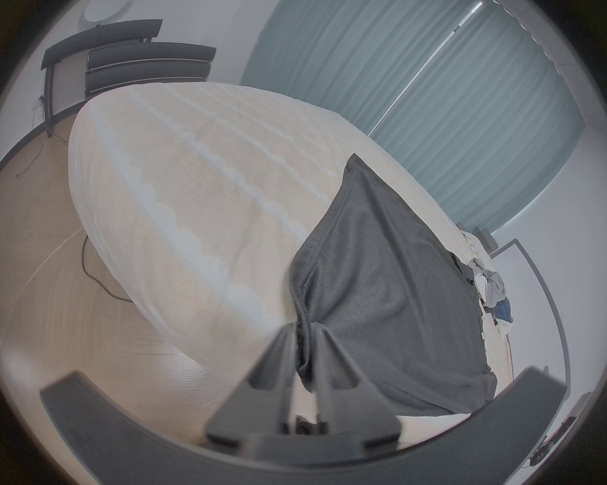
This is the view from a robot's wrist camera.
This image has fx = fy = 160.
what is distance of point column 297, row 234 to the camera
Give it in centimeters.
about 14 centimeters
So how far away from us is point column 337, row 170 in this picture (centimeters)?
about 27 centimeters
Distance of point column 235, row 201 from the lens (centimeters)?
about 13 centimeters
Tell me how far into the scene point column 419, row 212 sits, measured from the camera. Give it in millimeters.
about 449 millimeters
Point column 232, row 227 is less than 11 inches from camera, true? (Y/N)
Y
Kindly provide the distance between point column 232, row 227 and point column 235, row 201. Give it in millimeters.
about 26 millimeters
